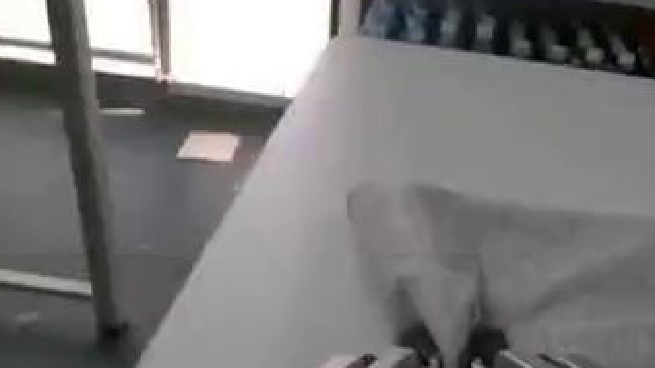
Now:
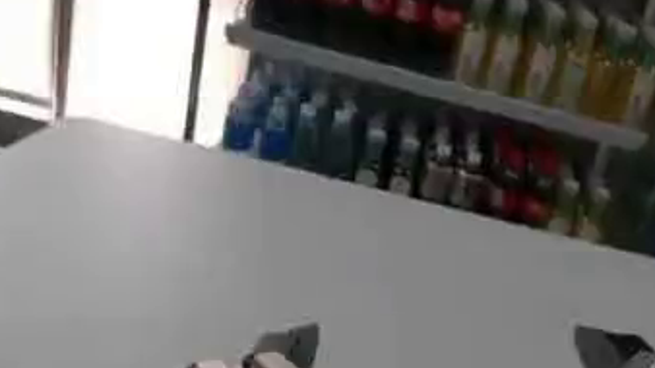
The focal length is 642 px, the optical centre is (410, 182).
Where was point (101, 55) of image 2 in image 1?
[198, 1]
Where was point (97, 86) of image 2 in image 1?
[204, 35]
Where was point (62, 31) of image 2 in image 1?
out of view
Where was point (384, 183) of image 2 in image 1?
hidden
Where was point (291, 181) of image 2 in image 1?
[587, 83]
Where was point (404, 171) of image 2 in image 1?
hidden
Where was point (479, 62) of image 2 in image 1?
out of view
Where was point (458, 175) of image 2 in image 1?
hidden
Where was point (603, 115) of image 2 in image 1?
out of view
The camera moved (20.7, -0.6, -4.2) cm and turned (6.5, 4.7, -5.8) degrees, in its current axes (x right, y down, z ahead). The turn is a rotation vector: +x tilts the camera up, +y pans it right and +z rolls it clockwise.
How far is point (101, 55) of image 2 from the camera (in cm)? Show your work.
In image 1: (198, 1)
Lens distortion: small
With the camera's turn undone = (198, 1) rotated by (-6.5, -4.7, 5.8) degrees = (161, 50)
Shift in x = 161 - 101 = 60 px
Pixels from centre = 161 - 410 = -249 px
Depth = (focal length * move right - pixels from centre * move ahead) / shift = (642 * 20.7 - (-249) * (-4.2)) / 60 = (13289.4 - 1045.8) / 60 = 12243.6 / 60 = 204.1 cm
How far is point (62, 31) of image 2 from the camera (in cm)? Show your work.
In image 1: out of view, so can't triangulate
Estimated depth: about 195.1 cm
